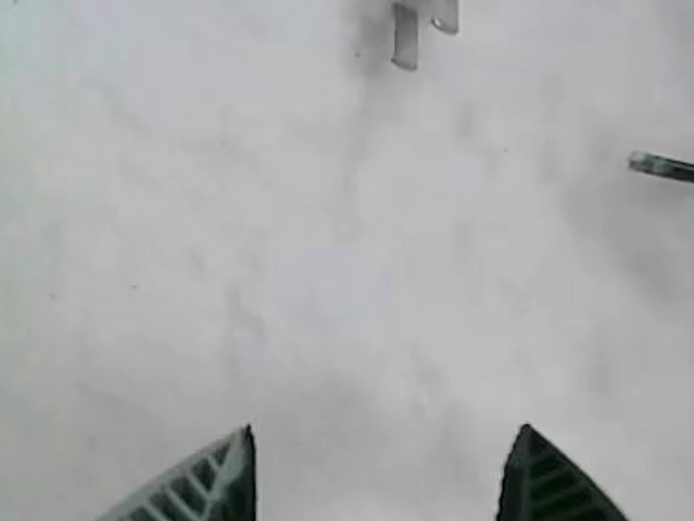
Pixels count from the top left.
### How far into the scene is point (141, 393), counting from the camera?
166mm

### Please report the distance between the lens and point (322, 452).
159mm

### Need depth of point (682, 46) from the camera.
165mm

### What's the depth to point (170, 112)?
178mm

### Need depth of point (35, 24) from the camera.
187mm

